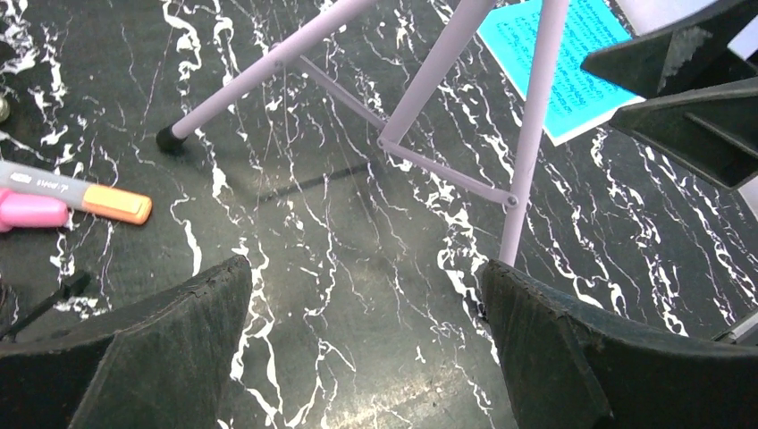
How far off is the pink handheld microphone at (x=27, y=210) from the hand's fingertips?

About 28.2 centimeters

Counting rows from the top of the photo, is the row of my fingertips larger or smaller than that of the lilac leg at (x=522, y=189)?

Larger

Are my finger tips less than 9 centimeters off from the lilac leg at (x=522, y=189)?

No

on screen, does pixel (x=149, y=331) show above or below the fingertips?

Below

